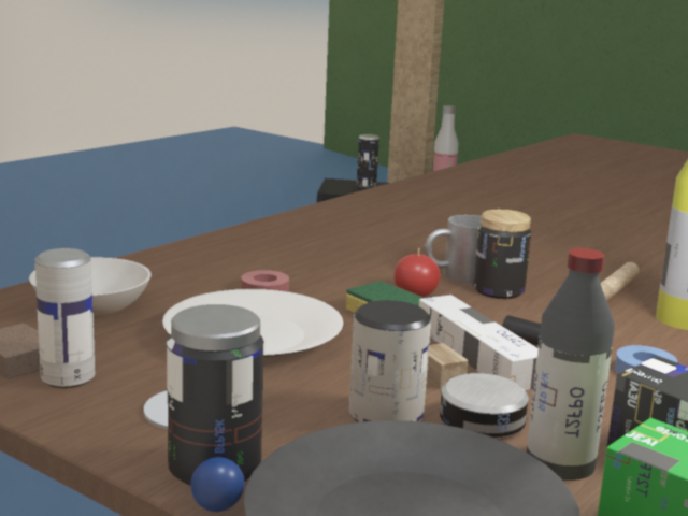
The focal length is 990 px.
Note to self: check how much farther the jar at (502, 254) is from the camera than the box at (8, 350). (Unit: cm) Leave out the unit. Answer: 26.7
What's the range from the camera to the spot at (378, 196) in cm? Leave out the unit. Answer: 183.3
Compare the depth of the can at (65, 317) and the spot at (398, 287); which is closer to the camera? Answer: can at (65, 317)
